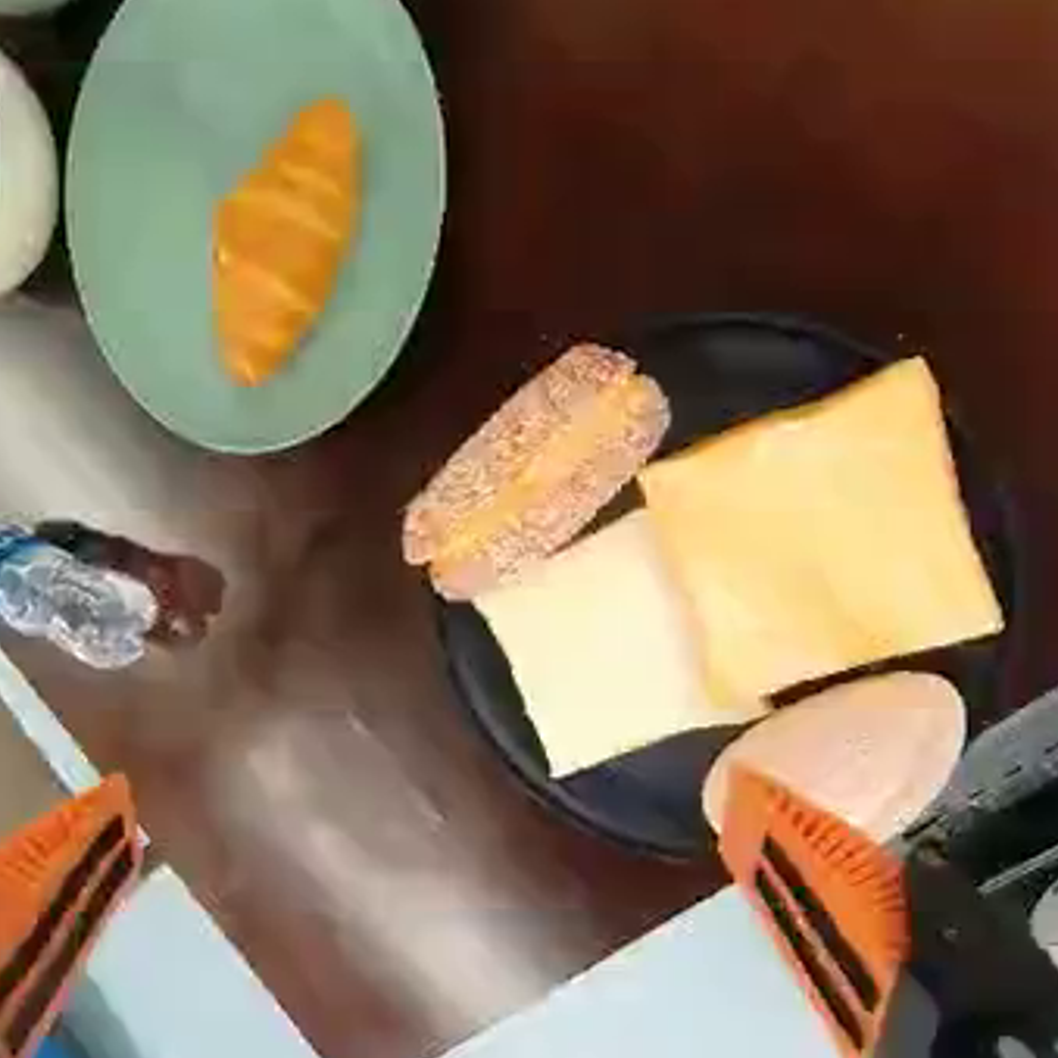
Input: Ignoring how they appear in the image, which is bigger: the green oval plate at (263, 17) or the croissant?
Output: green oval plate
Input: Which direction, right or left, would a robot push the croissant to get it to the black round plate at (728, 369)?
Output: right
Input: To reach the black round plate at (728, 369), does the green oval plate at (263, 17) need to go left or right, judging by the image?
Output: right
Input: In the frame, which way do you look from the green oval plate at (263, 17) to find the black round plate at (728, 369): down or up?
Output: down
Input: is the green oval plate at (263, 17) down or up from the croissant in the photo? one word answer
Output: up
